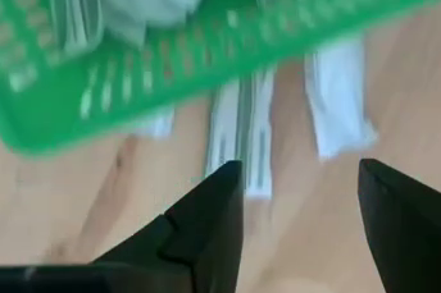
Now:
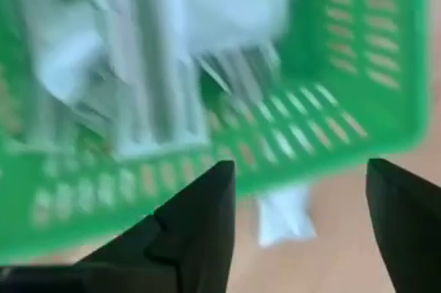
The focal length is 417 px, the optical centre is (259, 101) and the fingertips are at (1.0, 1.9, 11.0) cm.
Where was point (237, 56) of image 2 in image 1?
out of view
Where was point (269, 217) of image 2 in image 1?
[323, 125]
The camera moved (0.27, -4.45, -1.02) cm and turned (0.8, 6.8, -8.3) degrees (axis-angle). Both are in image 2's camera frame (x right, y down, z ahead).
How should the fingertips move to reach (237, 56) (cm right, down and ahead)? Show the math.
In image 1: out of view, so can't triangulate
Depth ≈ 15.3 cm
Right of the camera = (x - centre x) · depth / focal length = (237 - 259) · 15.3 / 417 = -0.8 cm
Down from the camera = (y - centre y) · depth / focal length = (56 - 101) · 15.3 / 417 = -1.7 cm
From the fingertips = (right, down, depth) - fingertips = (-0.8, -1.7, 15.3) - (1.0, 1.9, 11.0) = (-1.8, -3.6, 4.3) cm
Between the fingers? no
